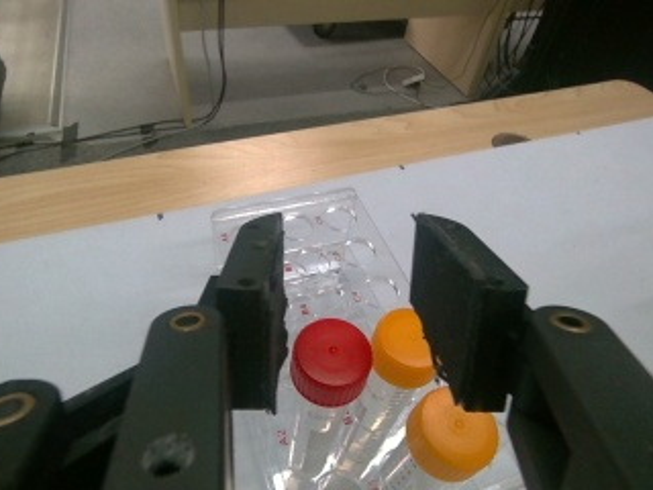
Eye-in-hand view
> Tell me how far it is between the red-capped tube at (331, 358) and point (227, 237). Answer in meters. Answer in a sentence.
The red-capped tube at (331, 358) and point (227, 237) are 0.115m apart.
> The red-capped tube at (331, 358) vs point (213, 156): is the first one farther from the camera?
No
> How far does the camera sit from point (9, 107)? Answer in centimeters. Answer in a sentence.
Along the camera's viewing axis, point (9, 107) is 154.9cm out.
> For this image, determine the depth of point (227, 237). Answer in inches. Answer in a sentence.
In this image, the depth of point (227, 237) is roughly 8.3in.
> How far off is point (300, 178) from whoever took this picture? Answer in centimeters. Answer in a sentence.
The estimated depth of point (300, 178) from the camera is 38.7cm.
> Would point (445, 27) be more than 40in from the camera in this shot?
Yes
